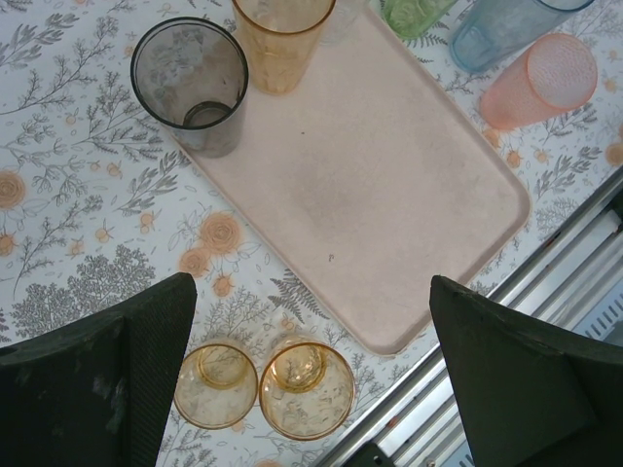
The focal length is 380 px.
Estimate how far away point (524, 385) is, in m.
0.081
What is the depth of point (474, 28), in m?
0.401
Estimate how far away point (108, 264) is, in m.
0.393
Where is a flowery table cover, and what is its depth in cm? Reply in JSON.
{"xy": [107, 211], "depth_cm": 39.6}
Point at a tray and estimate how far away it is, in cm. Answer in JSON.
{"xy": [360, 172], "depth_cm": 43.1}
